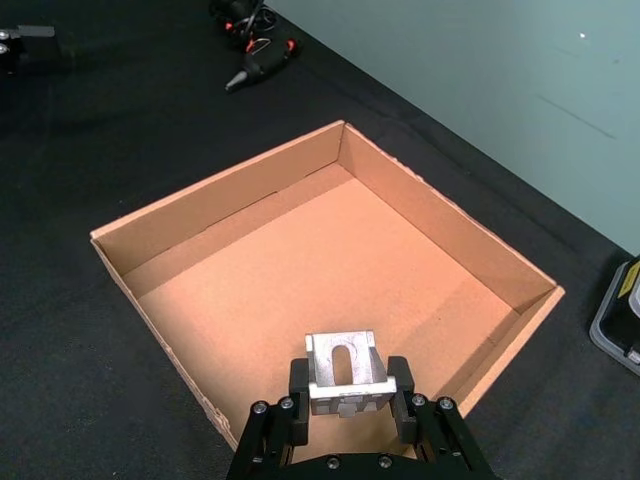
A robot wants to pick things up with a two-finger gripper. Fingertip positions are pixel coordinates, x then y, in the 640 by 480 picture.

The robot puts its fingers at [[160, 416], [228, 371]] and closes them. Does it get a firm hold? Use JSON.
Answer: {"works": true}

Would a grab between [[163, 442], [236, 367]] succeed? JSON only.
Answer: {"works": true}

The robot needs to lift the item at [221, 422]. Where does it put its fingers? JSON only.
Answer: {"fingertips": [[170, 402], [211, 371]]}

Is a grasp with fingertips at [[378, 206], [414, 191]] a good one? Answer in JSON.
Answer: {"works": true}

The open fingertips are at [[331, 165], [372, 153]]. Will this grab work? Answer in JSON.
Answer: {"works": false, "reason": "off_balance"}

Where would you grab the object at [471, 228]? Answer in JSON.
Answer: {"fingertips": [[479, 328], [529, 367]]}

